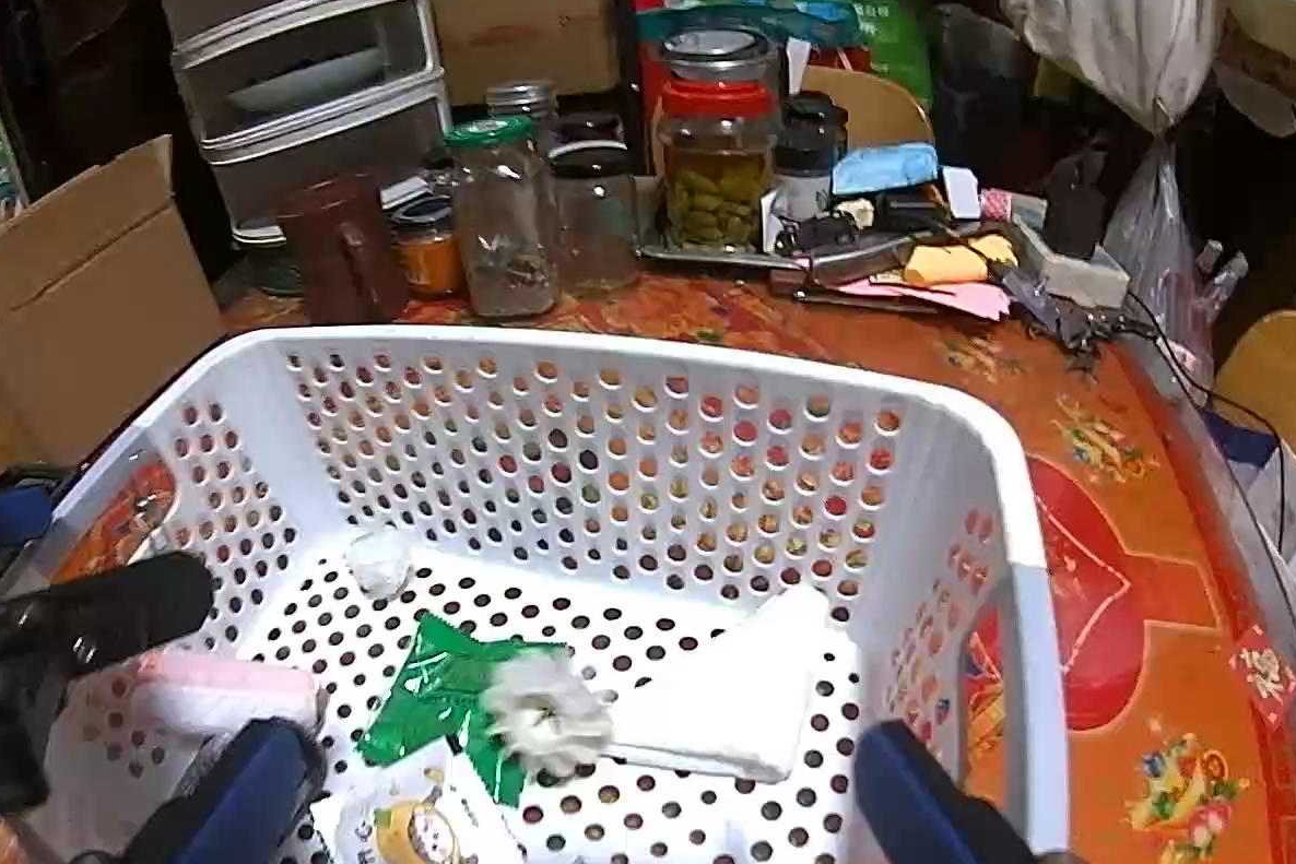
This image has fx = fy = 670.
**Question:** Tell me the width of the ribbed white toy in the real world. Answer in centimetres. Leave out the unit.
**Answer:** 3.7

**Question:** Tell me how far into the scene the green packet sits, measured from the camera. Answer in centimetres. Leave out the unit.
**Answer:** 25.1

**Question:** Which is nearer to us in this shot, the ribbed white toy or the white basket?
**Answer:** white basket

